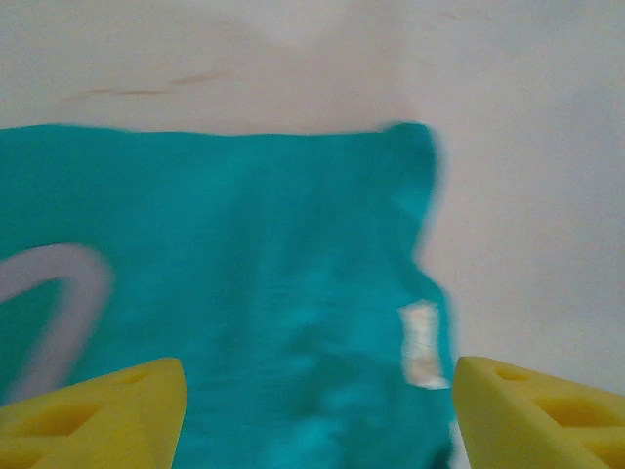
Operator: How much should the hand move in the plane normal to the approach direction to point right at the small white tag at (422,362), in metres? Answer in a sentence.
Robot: It's 0.050 metres right and 0.061 metres down in the gripper's frame.
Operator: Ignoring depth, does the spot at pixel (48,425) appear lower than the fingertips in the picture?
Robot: Yes.
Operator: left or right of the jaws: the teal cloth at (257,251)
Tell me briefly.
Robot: Going by the photo, left.
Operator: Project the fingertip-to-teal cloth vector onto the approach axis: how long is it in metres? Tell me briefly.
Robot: 0.074 metres forward.
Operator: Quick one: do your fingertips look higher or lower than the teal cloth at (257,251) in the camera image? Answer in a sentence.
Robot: The fingertips are lower in the camera image.
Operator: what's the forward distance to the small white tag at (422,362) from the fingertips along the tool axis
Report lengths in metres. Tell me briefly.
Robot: About 0.068 metres.
